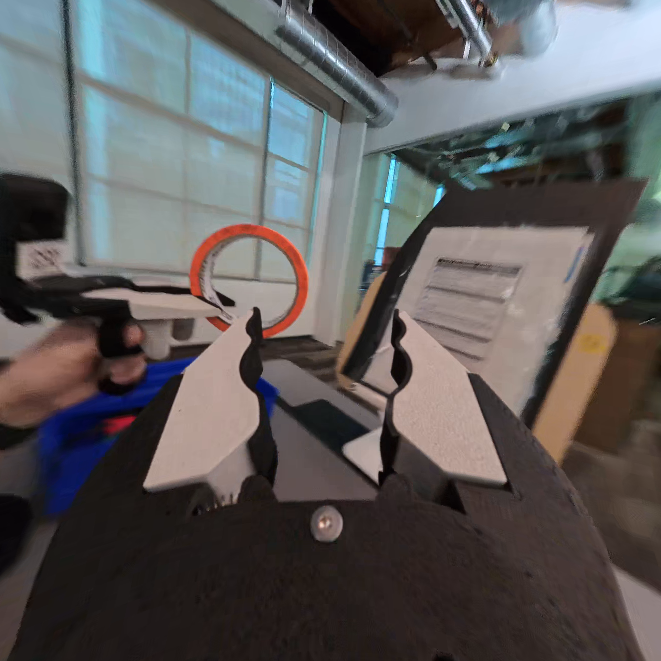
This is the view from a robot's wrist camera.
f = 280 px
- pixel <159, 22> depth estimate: 2.17 m
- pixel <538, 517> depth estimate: 0.05 m
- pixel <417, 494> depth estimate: 0.07 m
